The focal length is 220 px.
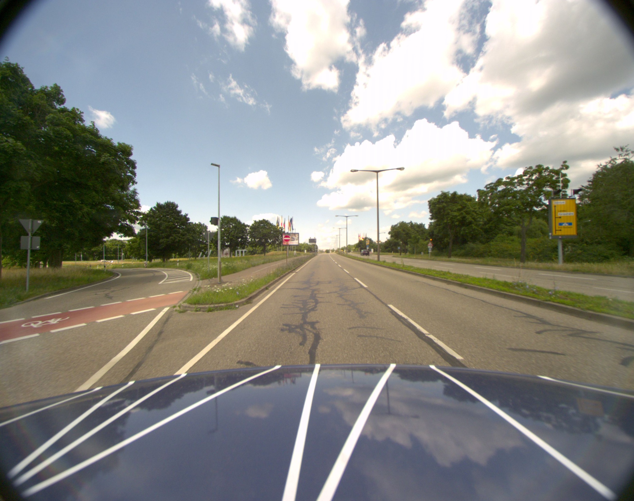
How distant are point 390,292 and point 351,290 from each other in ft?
5.29

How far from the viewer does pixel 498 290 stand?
7403 millimetres

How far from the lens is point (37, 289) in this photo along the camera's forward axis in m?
11.2

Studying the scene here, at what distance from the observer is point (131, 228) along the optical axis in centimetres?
2400

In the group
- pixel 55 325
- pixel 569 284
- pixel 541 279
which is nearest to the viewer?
pixel 55 325

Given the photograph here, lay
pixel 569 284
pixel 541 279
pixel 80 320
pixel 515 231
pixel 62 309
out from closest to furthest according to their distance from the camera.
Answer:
pixel 80 320 < pixel 62 309 < pixel 569 284 < pixel 541 279 < pixel 515 231

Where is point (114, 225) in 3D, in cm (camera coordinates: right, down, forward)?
(-2028, -270, 2218)

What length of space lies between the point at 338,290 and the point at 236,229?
65.8 m

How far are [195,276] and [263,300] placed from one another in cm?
1193

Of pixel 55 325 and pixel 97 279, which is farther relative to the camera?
pixel 97 279

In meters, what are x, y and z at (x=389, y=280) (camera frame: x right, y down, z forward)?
(3.93, 1.49, 12.25)

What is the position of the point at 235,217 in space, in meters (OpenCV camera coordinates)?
(-26.77, -11.59, 71.98)

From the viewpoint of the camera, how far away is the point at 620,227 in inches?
825

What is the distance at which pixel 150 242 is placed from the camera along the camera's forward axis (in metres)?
50.7

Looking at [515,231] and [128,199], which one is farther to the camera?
[515,231]

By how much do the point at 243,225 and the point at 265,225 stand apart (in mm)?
7170

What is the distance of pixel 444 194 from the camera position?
31561 mm

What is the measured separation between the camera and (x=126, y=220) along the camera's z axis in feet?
72.5

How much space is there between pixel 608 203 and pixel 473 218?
11.1 meters

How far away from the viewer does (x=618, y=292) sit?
28.6 ft

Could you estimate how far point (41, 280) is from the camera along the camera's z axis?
13.5 meters

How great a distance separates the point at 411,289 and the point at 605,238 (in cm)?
2630

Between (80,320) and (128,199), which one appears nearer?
(80,320)
